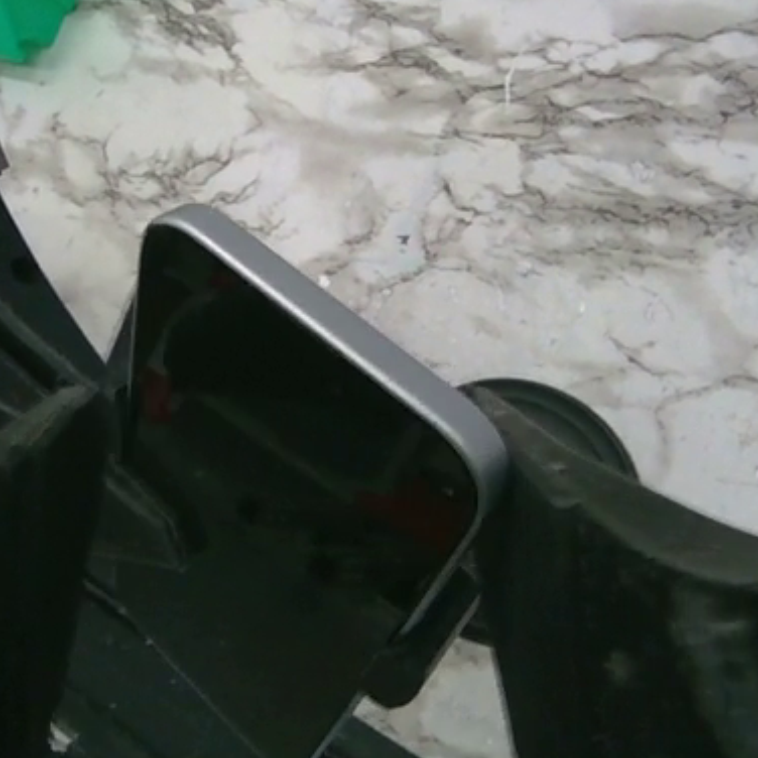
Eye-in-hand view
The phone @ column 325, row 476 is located 2 cm from the end effector's fingertips.
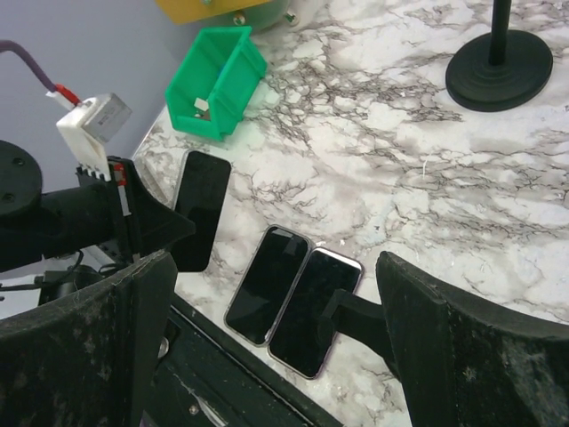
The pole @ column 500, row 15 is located 38 cm from the end effector's fingertips.
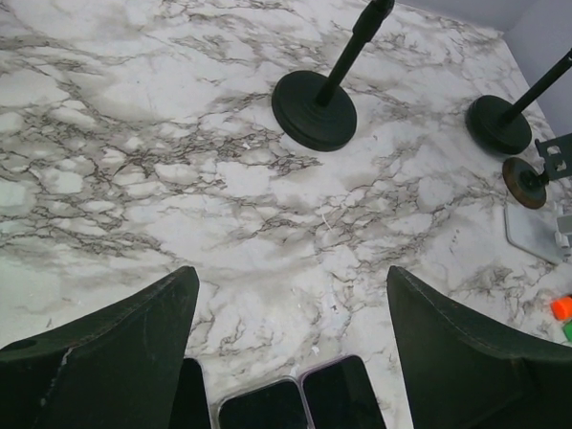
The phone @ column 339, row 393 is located 23 cm from the end effector's fingertips.
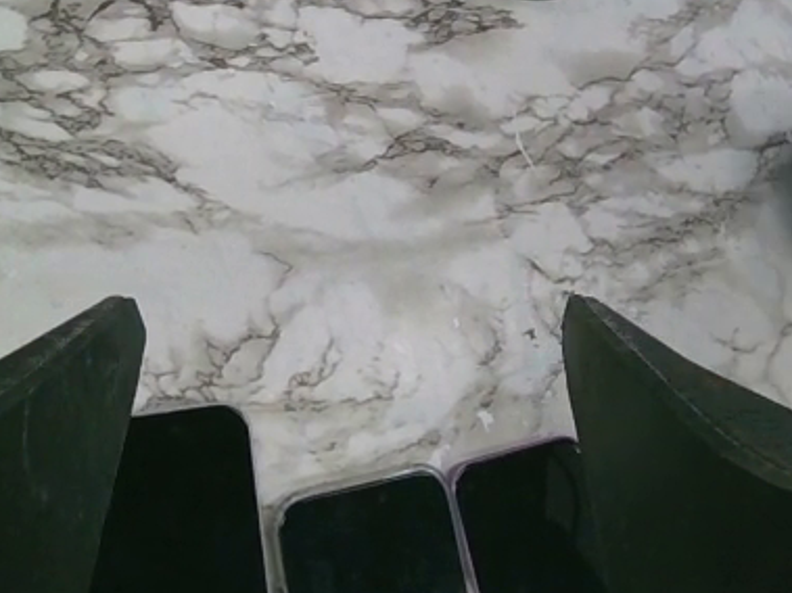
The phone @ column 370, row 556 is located 20 cm from the end effector's fingertips.
